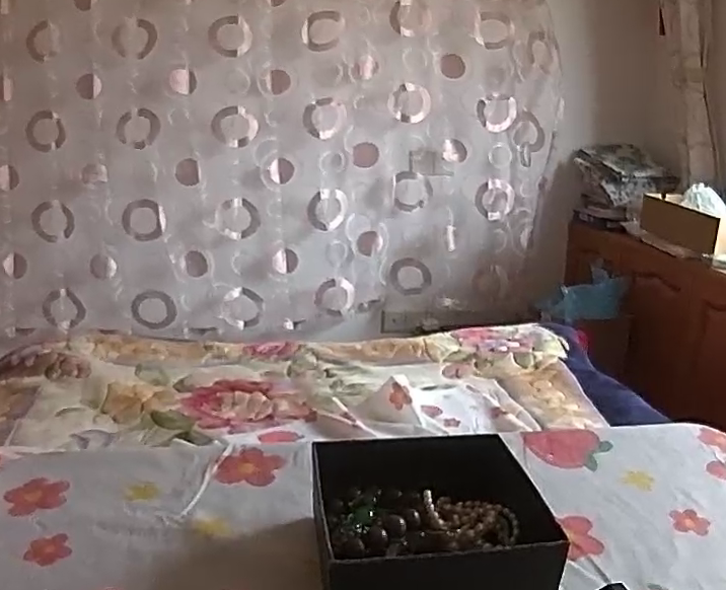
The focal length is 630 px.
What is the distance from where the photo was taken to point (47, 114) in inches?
74.68

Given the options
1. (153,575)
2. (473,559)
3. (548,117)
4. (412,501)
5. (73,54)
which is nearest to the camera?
(473,559)

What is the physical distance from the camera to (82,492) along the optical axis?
1.380 ft

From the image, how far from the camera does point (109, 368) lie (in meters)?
1.27

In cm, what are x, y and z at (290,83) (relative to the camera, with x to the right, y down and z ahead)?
(-23.9, -73.9, 206.7)

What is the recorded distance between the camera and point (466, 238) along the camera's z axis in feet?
7.60

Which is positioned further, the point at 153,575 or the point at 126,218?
the point at 126,218

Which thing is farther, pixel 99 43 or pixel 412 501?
pixel 99 43

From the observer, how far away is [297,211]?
218.1 cm

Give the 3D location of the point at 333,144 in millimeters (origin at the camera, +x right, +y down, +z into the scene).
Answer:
(-100, -532, 2151)

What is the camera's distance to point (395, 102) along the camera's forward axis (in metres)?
2.15

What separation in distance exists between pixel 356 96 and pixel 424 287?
745mm

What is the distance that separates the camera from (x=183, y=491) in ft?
1.42

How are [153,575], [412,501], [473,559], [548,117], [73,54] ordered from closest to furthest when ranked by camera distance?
[473,559]
[153,575]
[412,501]
[73,54]
[548,117]

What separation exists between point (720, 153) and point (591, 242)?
637 mm

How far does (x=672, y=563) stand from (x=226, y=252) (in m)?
1.96

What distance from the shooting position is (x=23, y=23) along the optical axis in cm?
179.4

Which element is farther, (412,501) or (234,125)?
(234,125)

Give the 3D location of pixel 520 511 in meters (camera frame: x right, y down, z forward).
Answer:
(0.097, 0.128, 0.355)

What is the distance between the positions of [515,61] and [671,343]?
1.16m

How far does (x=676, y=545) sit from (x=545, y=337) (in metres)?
1.19

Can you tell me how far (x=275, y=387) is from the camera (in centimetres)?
129.3

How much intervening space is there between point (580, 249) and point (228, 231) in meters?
1.32
